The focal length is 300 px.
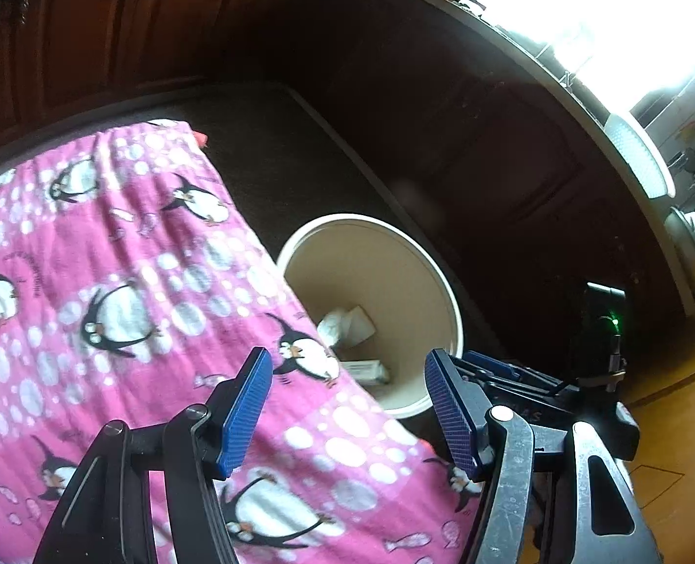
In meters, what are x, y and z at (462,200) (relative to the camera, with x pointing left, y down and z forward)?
(-0.395, -0.281, 0.961)

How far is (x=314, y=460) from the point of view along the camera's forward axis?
0.490 ft

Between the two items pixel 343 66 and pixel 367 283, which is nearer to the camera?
pixel 367 283

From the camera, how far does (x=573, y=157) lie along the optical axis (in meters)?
0.63

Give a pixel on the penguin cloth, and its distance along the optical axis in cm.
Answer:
(122,237), 16.9 cm

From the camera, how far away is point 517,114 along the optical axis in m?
0.69

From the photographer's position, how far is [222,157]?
0.96 metres

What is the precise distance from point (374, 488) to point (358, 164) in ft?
4.09

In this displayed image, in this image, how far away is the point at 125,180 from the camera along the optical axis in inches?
7.29

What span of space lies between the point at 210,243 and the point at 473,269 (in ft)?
3.31

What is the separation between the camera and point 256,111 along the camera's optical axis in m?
1.15

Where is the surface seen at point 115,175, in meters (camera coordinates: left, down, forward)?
(0.191, -0.088, 0.183)

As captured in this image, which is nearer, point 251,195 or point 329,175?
point 251,195

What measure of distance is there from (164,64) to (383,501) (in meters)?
1.34

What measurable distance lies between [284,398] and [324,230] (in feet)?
0.85

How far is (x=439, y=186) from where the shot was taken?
1002 mm

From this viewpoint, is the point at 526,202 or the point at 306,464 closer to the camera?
the point at 306,464

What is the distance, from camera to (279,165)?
3.455 feet
